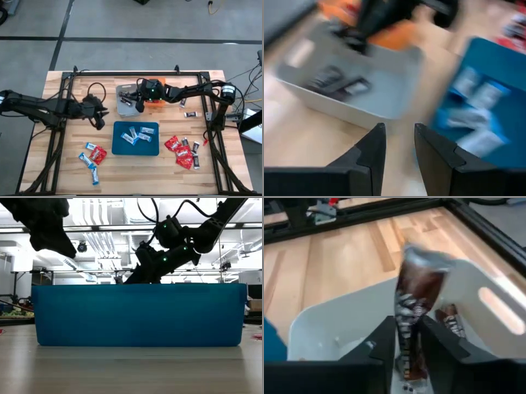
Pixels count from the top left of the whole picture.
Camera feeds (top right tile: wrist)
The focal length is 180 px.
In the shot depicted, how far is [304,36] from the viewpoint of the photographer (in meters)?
0.27

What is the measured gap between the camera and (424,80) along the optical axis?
1.140ft

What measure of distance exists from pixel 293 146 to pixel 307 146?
0.073 feet

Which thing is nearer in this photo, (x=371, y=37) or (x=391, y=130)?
(x=371, y=37)

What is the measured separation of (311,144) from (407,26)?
0.27 metres

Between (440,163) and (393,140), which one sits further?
(393,140)

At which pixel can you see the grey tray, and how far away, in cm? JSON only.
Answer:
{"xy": [388, 95], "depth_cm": 31.9}

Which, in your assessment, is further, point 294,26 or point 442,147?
point 294,26

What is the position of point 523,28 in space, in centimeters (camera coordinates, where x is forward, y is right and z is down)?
(45.1, 31.4, -17.2)

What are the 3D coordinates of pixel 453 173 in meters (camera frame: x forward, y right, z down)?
(0.059, 0.019, 0.025)

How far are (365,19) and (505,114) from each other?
0.28 metres

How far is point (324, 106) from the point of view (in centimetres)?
25.1

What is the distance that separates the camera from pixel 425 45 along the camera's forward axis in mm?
399

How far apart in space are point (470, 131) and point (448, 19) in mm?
182

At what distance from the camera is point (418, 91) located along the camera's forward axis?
1.095 feet

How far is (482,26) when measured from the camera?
454mm

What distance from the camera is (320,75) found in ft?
0.99

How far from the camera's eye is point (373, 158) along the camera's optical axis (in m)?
0.06
